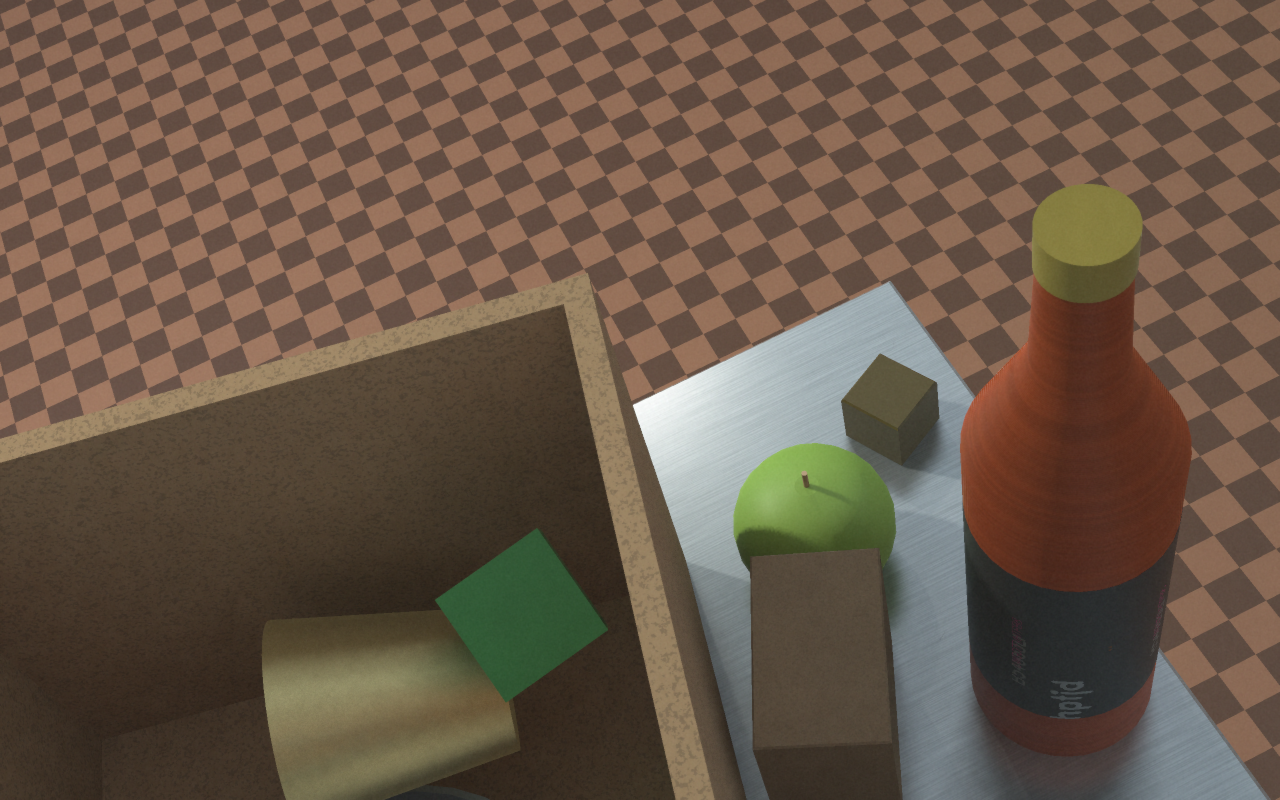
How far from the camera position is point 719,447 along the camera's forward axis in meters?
0.797

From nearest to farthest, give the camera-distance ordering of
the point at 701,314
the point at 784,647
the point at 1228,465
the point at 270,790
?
the point at 784,647
the point at 270,790
the point at 1228,465
the point at 701,314

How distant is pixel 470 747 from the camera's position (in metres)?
0.639

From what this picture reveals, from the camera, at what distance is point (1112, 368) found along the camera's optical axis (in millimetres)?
489

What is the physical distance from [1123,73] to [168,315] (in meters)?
1.229

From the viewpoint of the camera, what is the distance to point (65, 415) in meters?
1.992

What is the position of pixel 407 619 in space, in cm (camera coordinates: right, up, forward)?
(-9.4, -8.8, 65.2)

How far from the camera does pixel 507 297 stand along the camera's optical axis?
587 millimetres

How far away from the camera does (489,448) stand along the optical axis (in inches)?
25.25

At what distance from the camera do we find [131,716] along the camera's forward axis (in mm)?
754

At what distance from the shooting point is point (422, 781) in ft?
2.117

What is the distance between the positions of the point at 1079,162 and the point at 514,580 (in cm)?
148.0

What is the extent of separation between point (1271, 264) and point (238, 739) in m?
1.394

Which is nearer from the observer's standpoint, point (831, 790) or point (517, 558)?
point (517, 558)

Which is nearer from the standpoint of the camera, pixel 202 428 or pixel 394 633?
pixel 202 428

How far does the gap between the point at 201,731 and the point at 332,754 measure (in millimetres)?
164

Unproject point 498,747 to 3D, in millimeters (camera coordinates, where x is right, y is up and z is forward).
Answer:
(-56, -138, 645)

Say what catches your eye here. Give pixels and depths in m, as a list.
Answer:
- box (823,677): 0.623 m
- bottle (1072,494): 0.518 m
